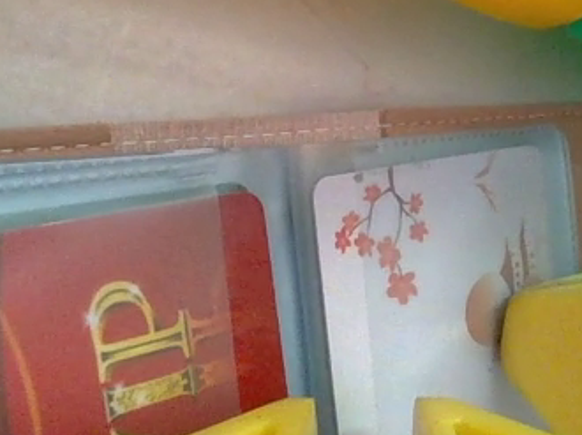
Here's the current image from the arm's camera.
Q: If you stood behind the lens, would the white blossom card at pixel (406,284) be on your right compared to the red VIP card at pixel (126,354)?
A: Yes
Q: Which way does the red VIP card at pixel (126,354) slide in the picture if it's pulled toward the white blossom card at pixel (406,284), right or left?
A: Right
